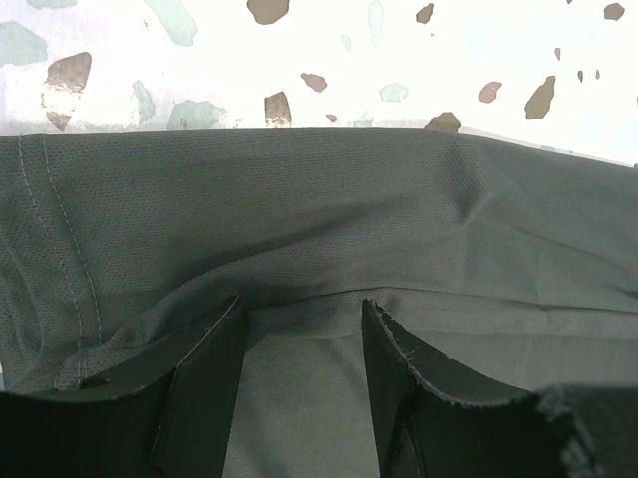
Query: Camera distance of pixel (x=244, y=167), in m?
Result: 0.144
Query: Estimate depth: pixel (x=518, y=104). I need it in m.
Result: 0.191
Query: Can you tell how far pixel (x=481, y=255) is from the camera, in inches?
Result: 7.5
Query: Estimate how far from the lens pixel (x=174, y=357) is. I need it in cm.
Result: 8.7
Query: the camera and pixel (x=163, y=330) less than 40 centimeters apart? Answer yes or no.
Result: yes
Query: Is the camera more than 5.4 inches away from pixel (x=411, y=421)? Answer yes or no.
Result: no
